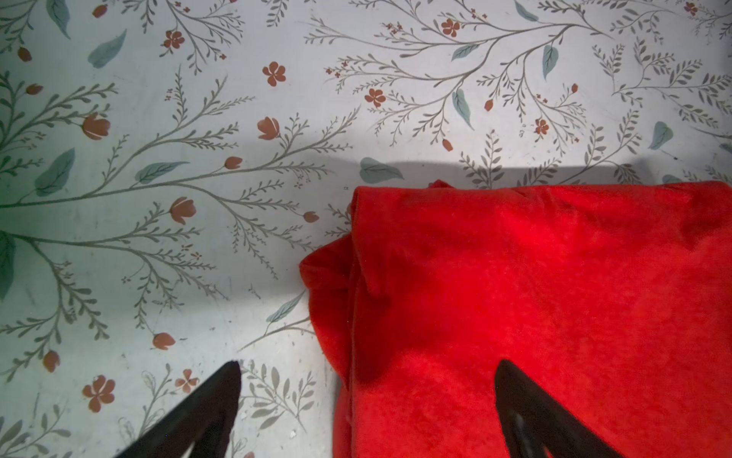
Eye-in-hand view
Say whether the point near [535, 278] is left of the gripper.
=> no
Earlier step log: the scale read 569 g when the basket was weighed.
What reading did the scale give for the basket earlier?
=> The scale read 569 g for the basket.
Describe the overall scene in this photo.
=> A folded piece of bright red fabric lies on a pale surface printed with leafy branches and small orange-brown flowers. Two dark gripper fingertips reach in from the bottom edge, and soft shadows fall across the surface.
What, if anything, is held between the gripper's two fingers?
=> Nothing is gripped between them
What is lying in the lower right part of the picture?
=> A folded red cloth
